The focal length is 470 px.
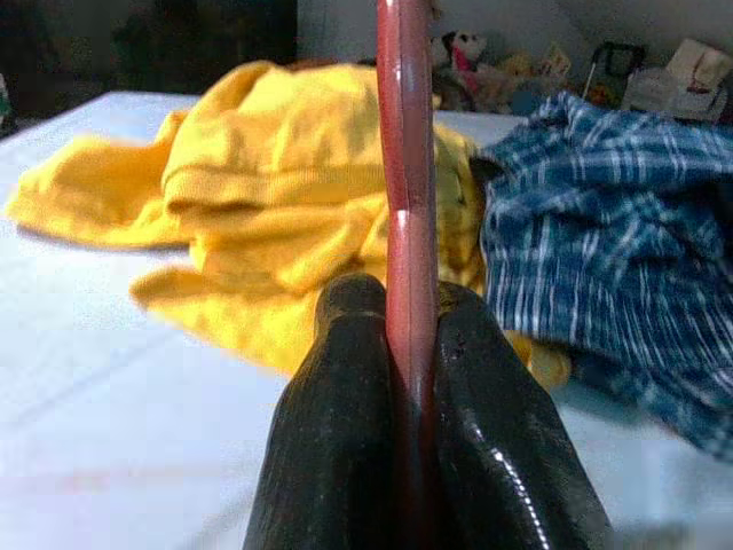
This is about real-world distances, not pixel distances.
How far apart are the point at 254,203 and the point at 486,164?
0.486ft

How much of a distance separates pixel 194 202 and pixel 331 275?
0.08 metres

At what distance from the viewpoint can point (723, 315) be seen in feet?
0.72

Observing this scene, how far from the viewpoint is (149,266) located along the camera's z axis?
0.878 feet

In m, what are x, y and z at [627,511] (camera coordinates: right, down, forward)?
(0.096, 0.087, 0.168)

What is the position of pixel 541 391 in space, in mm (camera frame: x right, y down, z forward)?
(25, 17, 65)

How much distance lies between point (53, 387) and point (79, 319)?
0.05m

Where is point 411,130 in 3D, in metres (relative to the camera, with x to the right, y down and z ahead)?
(0.007, -0.025, 0.079)

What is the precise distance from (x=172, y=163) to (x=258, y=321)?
94 millimetres

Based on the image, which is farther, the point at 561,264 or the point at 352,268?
the point at 352,268

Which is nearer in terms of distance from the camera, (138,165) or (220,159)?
(220,159)

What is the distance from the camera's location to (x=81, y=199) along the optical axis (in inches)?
11.12

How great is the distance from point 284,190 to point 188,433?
12.7 cm

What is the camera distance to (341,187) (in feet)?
0.81

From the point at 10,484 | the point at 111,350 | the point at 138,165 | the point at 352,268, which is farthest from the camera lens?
the point at 138,165

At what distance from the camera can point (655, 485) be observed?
0.18m

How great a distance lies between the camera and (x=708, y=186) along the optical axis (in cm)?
20.4

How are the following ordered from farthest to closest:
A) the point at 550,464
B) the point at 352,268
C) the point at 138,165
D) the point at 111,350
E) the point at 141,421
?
the point at 138,165, the point at 352,268, the point at 111,350, the point at 141,421, the point at 550,464

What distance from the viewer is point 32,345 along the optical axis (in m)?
0.20

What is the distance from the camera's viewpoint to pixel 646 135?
20.8 centimetres

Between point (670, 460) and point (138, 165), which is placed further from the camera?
point (138, 165)

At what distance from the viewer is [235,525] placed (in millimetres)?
146

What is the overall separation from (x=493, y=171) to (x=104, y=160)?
0.25 m
